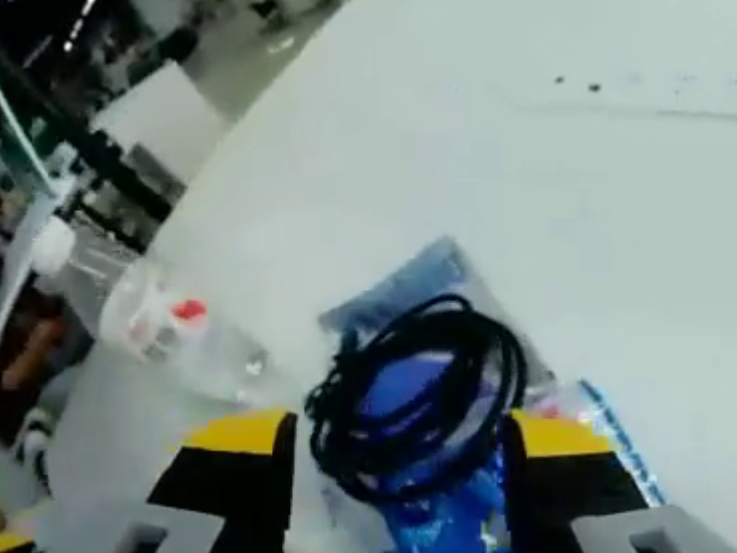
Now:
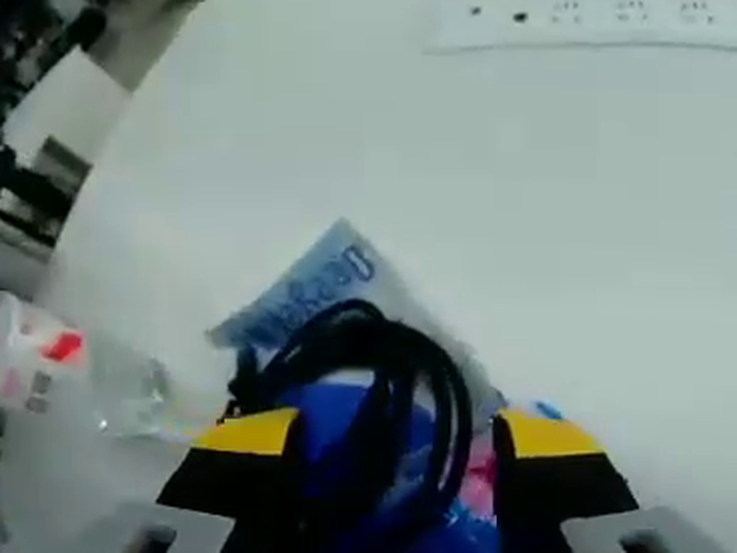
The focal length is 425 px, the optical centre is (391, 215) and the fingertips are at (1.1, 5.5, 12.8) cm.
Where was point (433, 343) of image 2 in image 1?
[506, 330]
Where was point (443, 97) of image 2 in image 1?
[529, 148]
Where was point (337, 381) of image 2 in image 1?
[431, 354]
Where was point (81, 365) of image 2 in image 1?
[201, 329]
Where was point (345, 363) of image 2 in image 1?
[435, 345]
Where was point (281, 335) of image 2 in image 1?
[383, 321]
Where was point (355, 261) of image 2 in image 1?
[452, 266]
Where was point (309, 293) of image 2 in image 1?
[413, 289]
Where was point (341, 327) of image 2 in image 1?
[431, 317]
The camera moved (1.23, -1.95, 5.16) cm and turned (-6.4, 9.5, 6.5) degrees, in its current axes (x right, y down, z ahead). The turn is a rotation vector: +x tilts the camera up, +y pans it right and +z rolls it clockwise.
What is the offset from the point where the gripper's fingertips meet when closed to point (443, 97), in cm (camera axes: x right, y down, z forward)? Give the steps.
In image 1: (529, 148)
Lens distortion: small
Without the rotation = (529, 148) rotated by (6.4, -9.5, -6.5) degrees = (446, 91)
Parallax in y = 91 - 97 = -6 px, too small to triangulate
Depth by eye ≈ 24.0 cm
Right of the camera ≈ 3.0 cm
Down from the camera ≈ -6.9 cm
From the fingertips = (right, down, depth) - fingertips = (3.0, -6.9, 24.0) - (1.1, 5.5, 12.8) = (1.9, -12.4, 11.2) cm
Between the fingers? no
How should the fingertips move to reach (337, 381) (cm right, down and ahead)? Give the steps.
In image 1: (431, 354)
Lens distortion: small
Without the rotation = (431, 354) rotated by (6.4, -9.5, -6.5) degrees = (373, 301)
Parallax in y = 301 - 381 = -80 px
Pixels from centre = 301 - 215 = 86 px
Depth = (focal length · move down - pixels from centre · move ahead) / parallax = (425 · (-1.95) - 86 · 5.16) / (-80) = (-828.75 - 443.76) / (-80) = -1272.51 / (-80) = 15.9 cm
Right of the camera ≈ -2.2 cm
Down from the camera ≈ 6.6 cm
From the fingertips = (right, down, depth) - fingertips = (-2.2, 6.6, 15.9) - (1.1, 5.5, 12.8) = (-3.3, 1.1, 3.1) cm
Between the fingers? no
